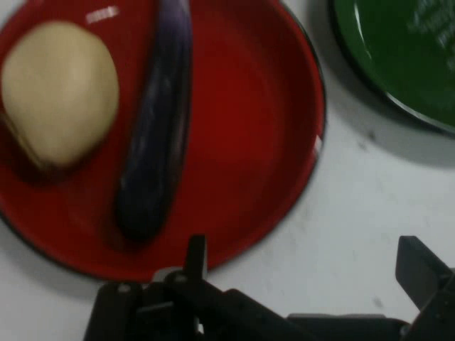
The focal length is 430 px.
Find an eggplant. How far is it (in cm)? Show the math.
Position in the image: (157, 128)
Edges: (137, 115), (188, 127)
Apparent size = sqrt((188 - 137)^2 + (127 - 115)^2) = 52 px
Actual size: about 3.7 cm
Depth = focal length * actual size / apparent size = 430 * 3.7 / 52 = 30.6 cm
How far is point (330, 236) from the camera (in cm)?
30.7
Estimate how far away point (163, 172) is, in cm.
28.5
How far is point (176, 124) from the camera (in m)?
0.301
